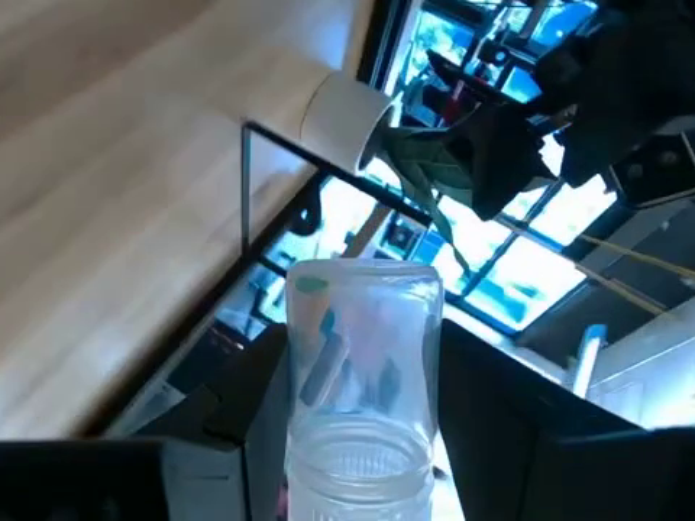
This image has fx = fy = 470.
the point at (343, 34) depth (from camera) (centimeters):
48.7
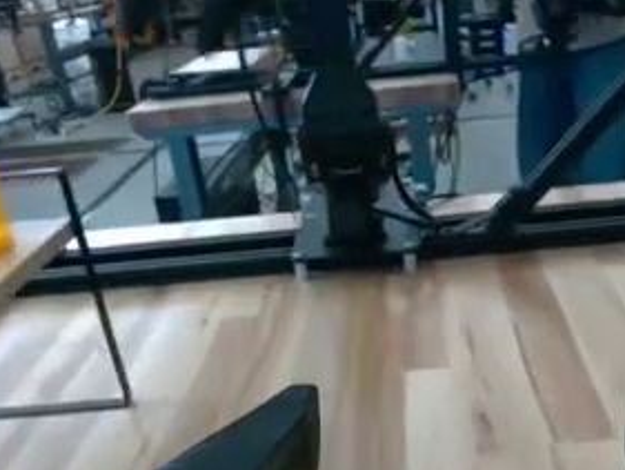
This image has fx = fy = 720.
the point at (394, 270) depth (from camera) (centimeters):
70.3
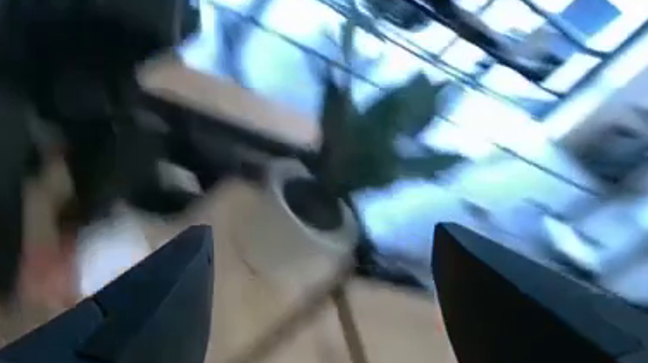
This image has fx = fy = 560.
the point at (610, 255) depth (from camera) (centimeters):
349.9
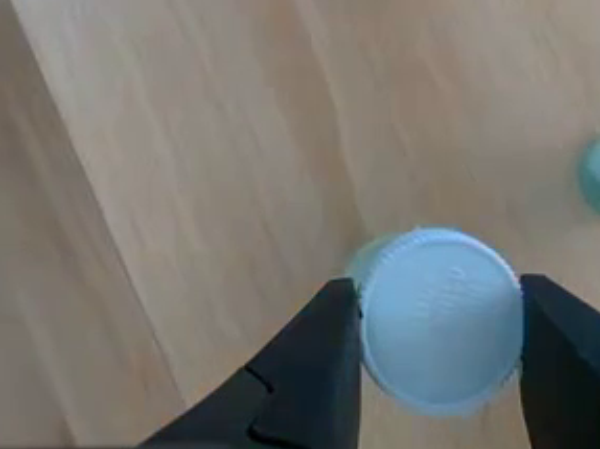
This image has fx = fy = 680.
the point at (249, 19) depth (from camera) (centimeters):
16.8
